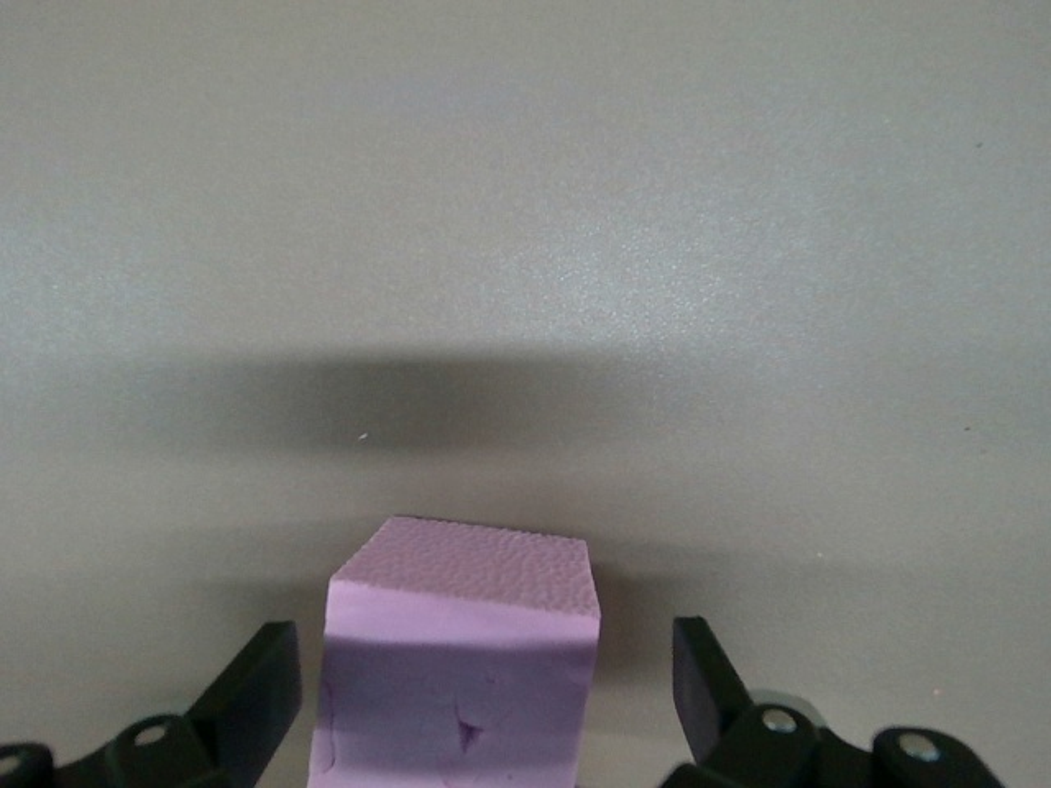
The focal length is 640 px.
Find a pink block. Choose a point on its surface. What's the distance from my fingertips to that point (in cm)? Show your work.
Where the fingertips would meet: at (487, 627), depth ≈ 16.4 cm
Pink block: at (462, 627), depth ≈ 13.8 cm
Forward = object depth − fingertip depth = 13.8 − 16.4 = -2.6 cm
Right of the fingertips ≈ -0.4 cm
Down from the fingertips ≈ -0.9 cm
Straight-line distance = √(forward² + right² + down²) = √((-2.6)² + (-0.4)² + (-0.9)²) = 2.8 cm
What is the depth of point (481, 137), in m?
0.183
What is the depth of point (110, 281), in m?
0.189
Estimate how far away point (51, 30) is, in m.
0.183
